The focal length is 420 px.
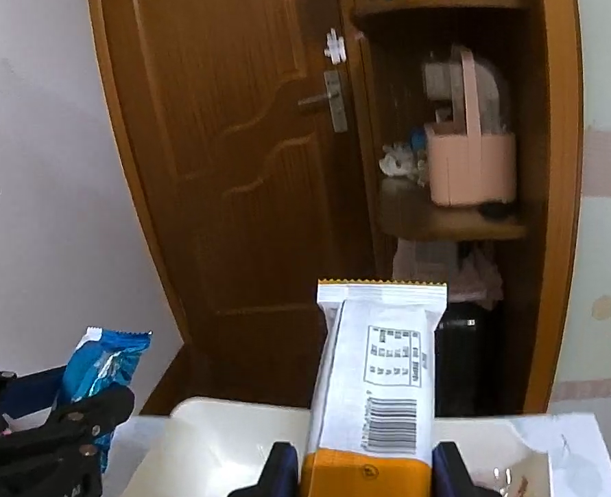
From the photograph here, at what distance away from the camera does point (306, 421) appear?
317 mm

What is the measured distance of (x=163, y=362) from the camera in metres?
1.58

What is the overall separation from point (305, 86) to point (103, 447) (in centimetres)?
122.8

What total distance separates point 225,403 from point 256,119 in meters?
1.12

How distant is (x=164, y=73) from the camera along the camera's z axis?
1306mm

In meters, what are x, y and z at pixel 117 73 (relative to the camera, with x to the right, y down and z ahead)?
(-0.686, -0.666, 1.330)

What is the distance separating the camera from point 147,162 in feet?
4.78

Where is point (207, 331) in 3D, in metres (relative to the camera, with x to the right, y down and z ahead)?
(-0.420, 0.335, 1.724)

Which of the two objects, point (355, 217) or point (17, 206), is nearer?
point (17, 206)

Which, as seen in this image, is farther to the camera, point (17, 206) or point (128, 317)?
point (128, 317)

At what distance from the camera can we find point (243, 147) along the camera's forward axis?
136.6 cm

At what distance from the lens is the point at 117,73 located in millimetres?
1332

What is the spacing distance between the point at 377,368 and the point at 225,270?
58.91 inches

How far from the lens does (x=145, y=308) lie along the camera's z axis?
1.52 meters

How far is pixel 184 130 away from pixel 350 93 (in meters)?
0.57

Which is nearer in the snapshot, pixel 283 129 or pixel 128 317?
pixel 283 129

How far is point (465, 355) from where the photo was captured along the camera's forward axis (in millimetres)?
1011
